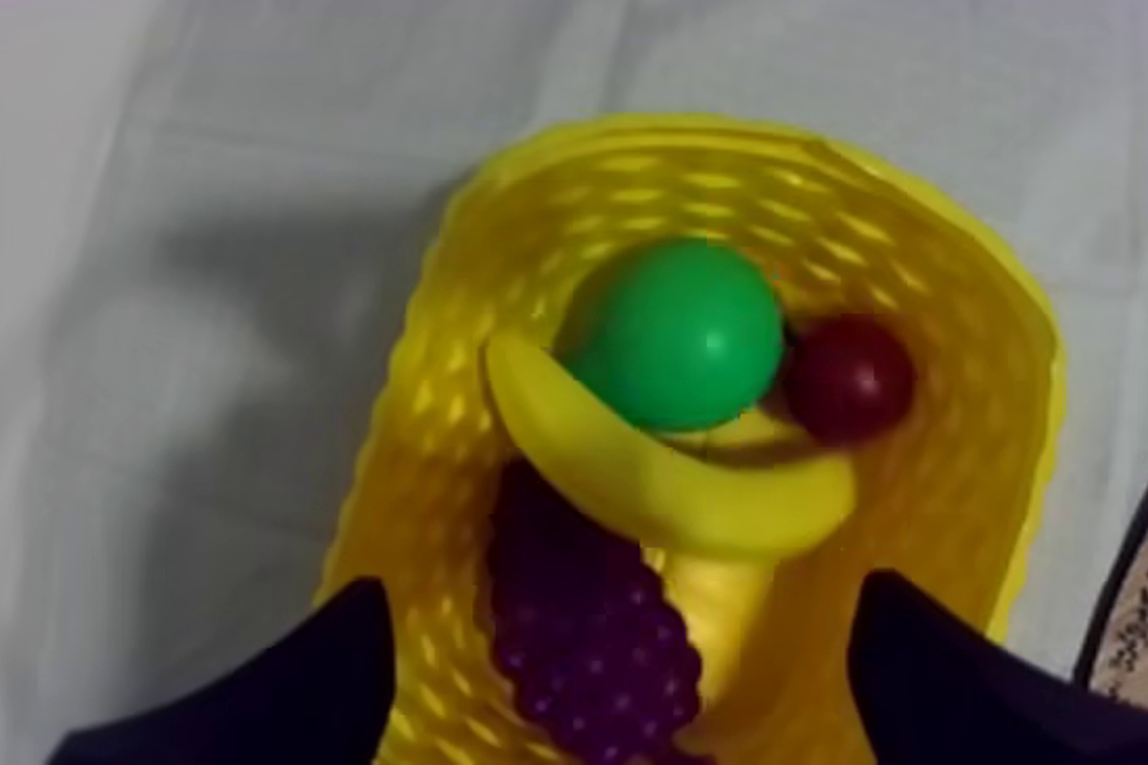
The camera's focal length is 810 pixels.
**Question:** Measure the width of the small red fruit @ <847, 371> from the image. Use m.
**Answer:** 0.050 m

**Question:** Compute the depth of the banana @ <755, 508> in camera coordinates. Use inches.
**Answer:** It's about 11.2 in away.

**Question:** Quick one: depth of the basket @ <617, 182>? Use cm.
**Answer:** Maybe 25.4 cm.

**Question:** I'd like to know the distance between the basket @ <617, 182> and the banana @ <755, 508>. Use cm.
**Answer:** roughly 12.4 cm

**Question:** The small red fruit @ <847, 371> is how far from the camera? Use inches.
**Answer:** That's 11.1 in.

